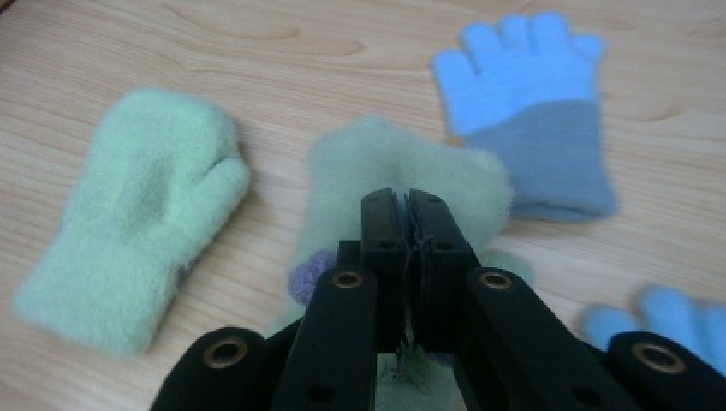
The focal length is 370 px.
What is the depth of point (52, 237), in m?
0.171
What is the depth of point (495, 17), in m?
0.223
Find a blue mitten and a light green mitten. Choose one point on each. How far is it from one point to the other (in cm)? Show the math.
Blue mitten: pixel (689, 321), depth ≈ 13.3 cm
Light green mitten: pixel (158, 194), depth ≈ 15.6 cm
Gap in the image plane ≈ 20.9 cm
Depth gap = 15.6 - 13.3 = 2.3 cm
Straight-line distance = √(gap in the image plane² + depth gap²) = √(20.9² + 2.3²) = 21.0 cm
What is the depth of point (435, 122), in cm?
19.0
